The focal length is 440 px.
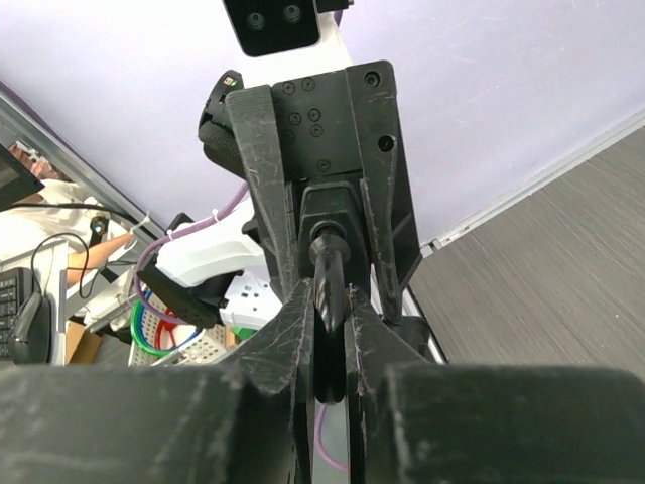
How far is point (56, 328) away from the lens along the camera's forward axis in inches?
22.57

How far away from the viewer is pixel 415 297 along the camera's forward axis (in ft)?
2.395

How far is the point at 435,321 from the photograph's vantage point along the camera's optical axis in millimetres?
677

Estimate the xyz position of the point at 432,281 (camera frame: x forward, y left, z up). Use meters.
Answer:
(0.731, -0.188, -0.067)

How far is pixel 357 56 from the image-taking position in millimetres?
631

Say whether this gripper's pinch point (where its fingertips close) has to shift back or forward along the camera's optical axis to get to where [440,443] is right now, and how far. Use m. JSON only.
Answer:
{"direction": "back", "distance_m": 0.116}

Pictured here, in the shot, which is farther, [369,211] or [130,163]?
[130,163]

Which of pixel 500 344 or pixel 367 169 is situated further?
pixel 500 344

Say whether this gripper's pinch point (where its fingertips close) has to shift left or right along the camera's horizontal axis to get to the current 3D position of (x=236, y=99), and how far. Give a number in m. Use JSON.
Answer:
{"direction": "left", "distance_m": 0.044}

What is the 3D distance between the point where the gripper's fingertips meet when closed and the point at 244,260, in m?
0.300

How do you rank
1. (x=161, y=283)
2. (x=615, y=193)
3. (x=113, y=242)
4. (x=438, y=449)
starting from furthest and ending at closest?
(x=113, y=242) → (x=615, y=193) → (x=161, y=283) → (x=438, y=449)

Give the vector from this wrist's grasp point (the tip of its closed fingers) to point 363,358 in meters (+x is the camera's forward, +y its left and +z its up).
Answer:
(-0.066, -0.004, -0.005)

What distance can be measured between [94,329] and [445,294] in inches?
45.70

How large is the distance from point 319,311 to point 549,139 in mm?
798

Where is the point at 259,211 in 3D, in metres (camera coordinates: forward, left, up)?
(0.208, 0.029, 0.015)

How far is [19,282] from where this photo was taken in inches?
23.95

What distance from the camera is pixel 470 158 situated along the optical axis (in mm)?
764

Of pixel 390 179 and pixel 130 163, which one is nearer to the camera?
pixel 390 179

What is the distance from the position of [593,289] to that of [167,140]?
0.634 m

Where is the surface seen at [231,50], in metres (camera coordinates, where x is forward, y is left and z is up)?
(0.592, 0.122, 0.258)

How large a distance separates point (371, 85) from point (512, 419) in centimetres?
19.1

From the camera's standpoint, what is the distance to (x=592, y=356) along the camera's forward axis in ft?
1.686

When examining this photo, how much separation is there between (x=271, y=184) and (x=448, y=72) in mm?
571

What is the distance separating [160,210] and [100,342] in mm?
2787

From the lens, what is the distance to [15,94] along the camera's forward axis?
582 millimetres

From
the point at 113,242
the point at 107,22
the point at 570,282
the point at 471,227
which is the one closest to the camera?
the point at 107,22

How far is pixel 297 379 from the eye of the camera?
0.079 metres
